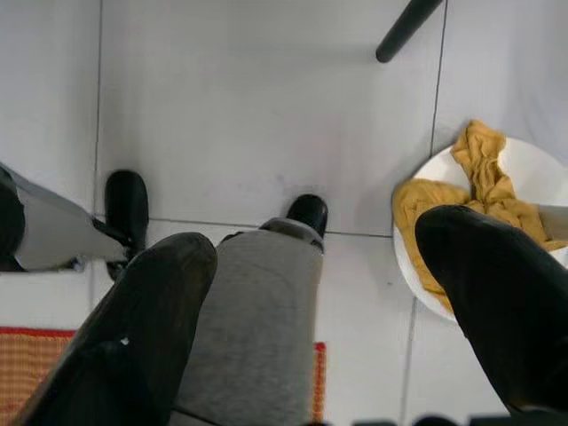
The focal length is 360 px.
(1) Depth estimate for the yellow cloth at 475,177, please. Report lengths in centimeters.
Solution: 57.5
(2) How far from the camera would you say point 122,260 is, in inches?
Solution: 23.1
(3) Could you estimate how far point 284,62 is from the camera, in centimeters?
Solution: 61.2
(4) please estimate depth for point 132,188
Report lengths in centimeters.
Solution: 59.7
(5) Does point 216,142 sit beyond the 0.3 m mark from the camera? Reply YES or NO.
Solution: YES
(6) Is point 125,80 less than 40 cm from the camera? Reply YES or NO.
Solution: NO
